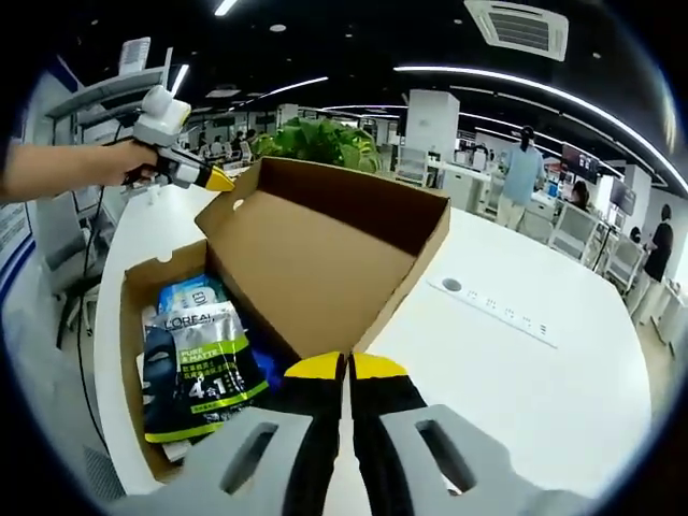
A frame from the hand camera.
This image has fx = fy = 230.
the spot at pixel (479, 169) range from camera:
4.08 m.
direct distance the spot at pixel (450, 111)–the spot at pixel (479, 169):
1.62 m.
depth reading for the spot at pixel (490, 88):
2.95 m.
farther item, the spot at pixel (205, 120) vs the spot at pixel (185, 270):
The spot at pixel (205, 120).
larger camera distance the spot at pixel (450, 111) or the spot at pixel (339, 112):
The spot at pixel (339, 112).
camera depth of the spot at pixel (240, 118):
5.29 m.
